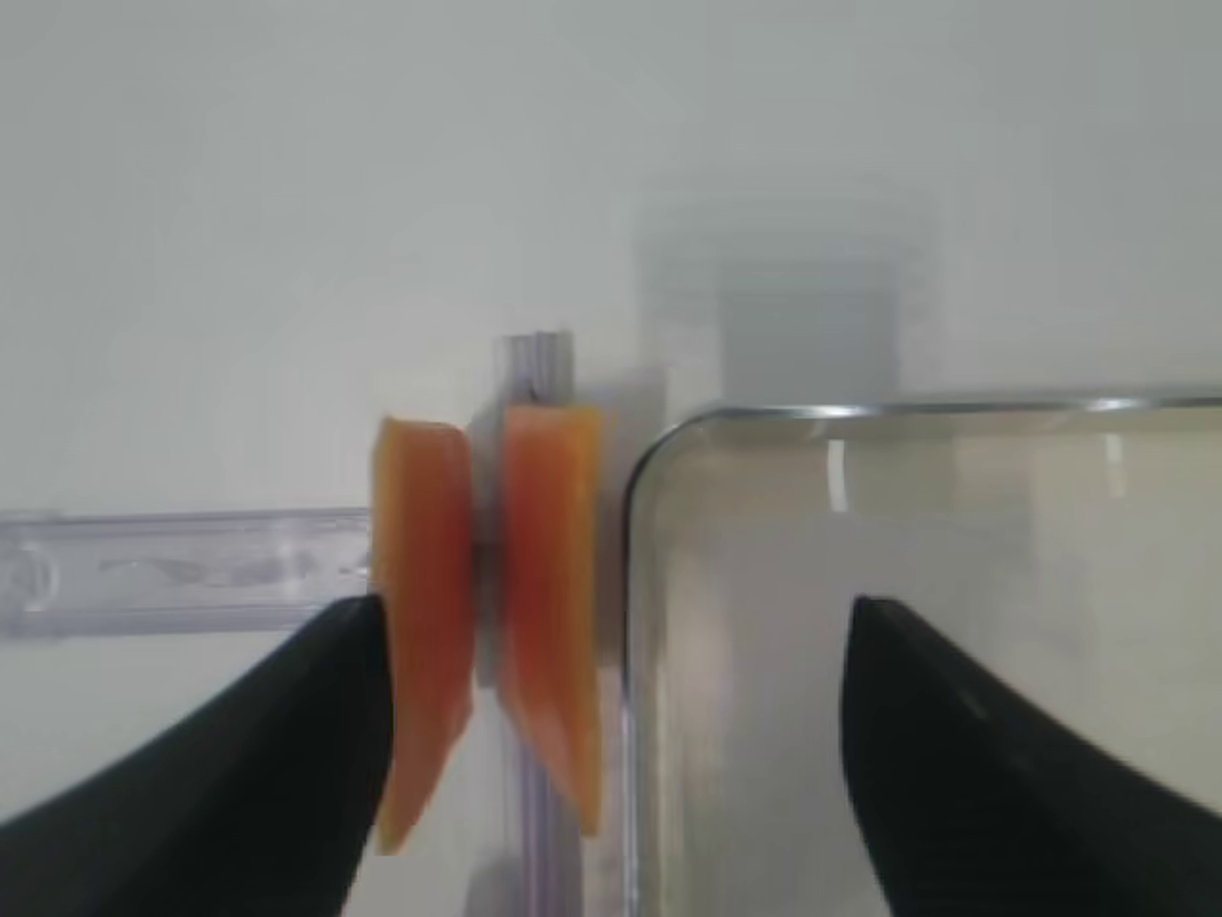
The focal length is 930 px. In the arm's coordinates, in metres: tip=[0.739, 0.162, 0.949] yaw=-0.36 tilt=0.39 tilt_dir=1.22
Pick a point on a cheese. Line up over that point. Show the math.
Cheese: at (550, 593)
Going straight down, the gripper lands at: (614, 517)
Error right in the picture ~ -0.014 m
Error up in the picture ~ -0.008 m
Picture right, in the arm's axes = (cos(yaw), sin(yaw)) = (cos(-0.36), sin(-0.36)) = (0.936, -0.352)
Picture up, in the arm's axes = (-sin(yaw), cos(yaw)) = (0.352, 0.936)
Move = error right * picture right + error up * picture up = -0.014 * (0.936, -0.352) + (-0.008) * (0.352, 0.936) = (-0.016, -0.003) m
Target = tip + move = (0.739, 0.162) + (-0.016, -0.003) = (0.723, 0.159) m
Distance to move = sqrt((-0.016)**2 + (-0.003)**2) = 0.016 m
Lined up to begin with (within 0.02 m)? 0.016 < 0.02, so yes
